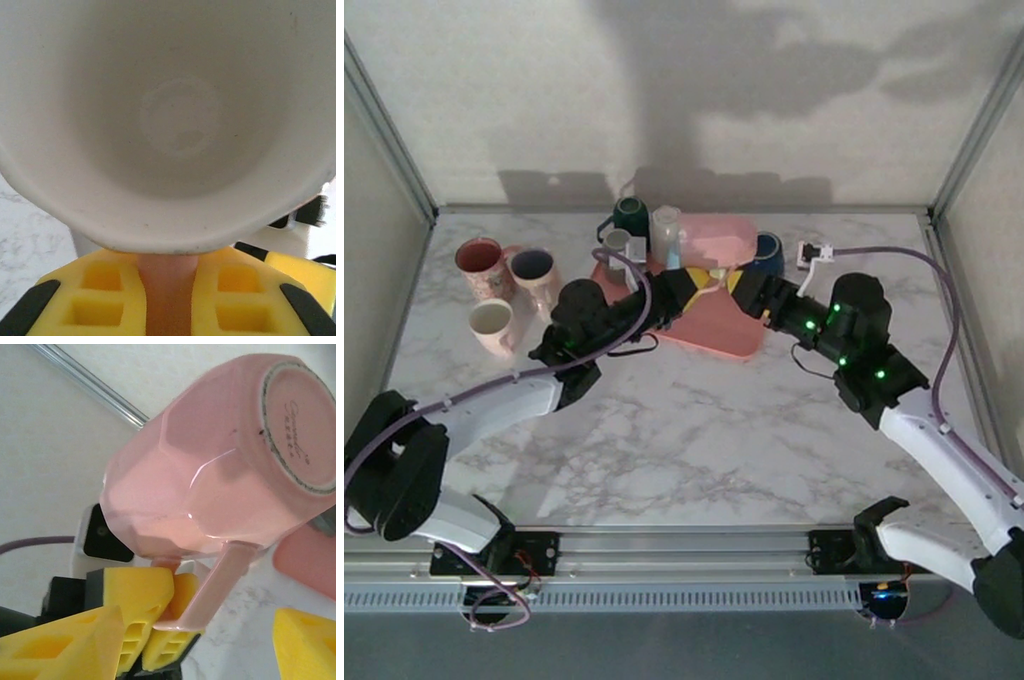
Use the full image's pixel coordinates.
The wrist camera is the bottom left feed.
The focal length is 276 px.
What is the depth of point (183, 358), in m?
0.575
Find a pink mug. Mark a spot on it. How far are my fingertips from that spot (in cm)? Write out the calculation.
Where the fingertips would meet: at (198, 620), depth ≈ 9.3 cm
Pink mug: at (197, 477), depth ≈ 8.8 cm
Ahead = object depth - fingertip depth = 8.8 - 9.3 = -0.5 cm
Right of the fingertips ≈ 0.0 cm
Down from the fingertips ≈ -4.8 cm
Distance = √(ahead² + right² + down²) = √((-0.5)² + 0.0² + (-4.8)²) = 4.8 cm
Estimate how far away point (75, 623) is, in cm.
7.6
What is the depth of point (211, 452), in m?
0.080
